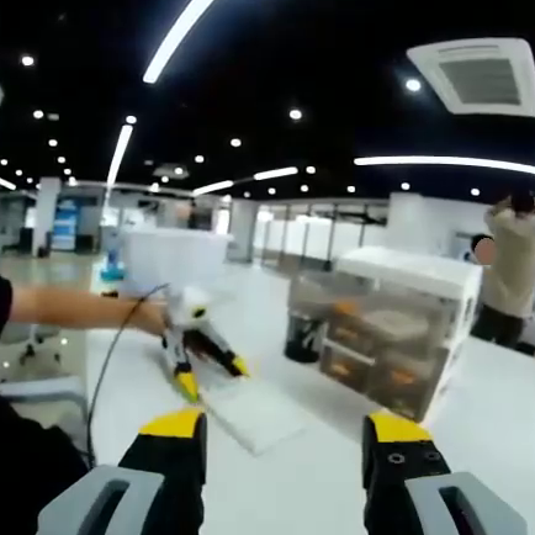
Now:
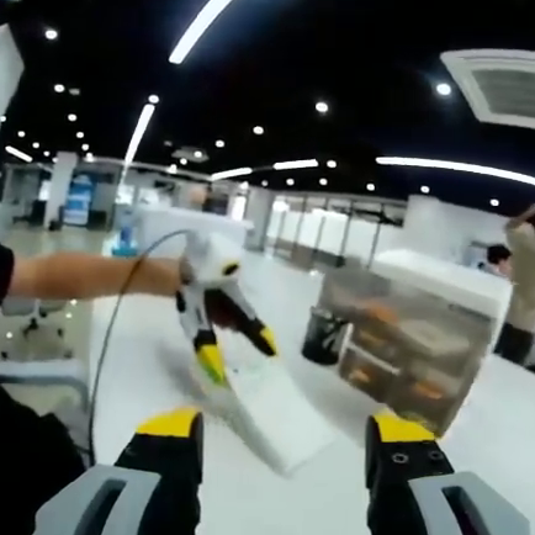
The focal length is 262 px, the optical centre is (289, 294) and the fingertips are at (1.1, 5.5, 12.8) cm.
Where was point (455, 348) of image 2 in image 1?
[416, 331]
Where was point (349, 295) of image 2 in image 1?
[321, 294]
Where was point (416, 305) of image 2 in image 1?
[380, 295]
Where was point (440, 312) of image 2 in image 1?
[403, 300]
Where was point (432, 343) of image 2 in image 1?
[395, 329]
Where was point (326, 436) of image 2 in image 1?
[305, 424]
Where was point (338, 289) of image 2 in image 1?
[310, 290]
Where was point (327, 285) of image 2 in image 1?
[294, 288]
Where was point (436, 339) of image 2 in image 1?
[399, 325]
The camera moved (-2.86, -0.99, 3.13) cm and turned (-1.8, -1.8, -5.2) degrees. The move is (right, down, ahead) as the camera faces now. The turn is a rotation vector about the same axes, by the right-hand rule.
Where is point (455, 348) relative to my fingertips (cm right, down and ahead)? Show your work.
Match in image 1: (416, 331)
Lens distortion: too large to triangulate
Depth by eye ~ 21.6 cm
Right of the camera ~ 16.3 cm
Down from the camera ~ 5.3 cm
Offset = (right, down, depth) - fingertips = (16.3, 5.3, 21.6) - (1.1, 5.5, 12.8) = (15.2, -0.2, 8.8) cm
Would the fingertips close on that exact spot? no
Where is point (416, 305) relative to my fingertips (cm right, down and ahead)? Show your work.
Match in image 1: (380, 295)
Lens distortion: too large to triangulate
Depth by eye ~ 24.5 cm
Right of the camera ~ 12.9 cm
Down from the camera ~ 1.1 cm
Offset = (right, down, depth) - fingertips = (12.9, 1.1, 24.5) - (1.1, 5.5, 12.8) = (11.8, -4.4, 11.7) cm
Would the fingertips close on that exact spot? no
